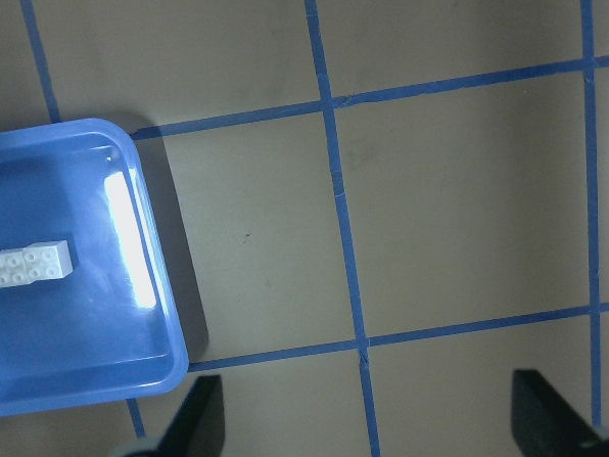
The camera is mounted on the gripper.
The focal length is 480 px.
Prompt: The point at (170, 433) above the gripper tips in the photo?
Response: No.

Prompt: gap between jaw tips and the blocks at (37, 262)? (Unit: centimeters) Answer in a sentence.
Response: The distance separating the blocks at (37, 262) from the fingertips is 39.7 cm.

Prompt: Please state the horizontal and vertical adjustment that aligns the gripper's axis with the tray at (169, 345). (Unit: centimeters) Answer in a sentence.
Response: Aligning the claw with the tray at (169, 345) in the tool frame takes 17.5 cm to the left and 11.3 cm down.

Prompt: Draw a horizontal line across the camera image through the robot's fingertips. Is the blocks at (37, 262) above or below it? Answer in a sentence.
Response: The blocks at (37, 262) appears above the robot's fingertips in the camera image.

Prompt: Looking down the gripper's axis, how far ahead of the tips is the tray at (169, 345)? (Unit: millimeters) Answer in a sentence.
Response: Counting only the direction the gripper points, the tray at (169, 345) is ahead of the jaw tips by 311 mm.

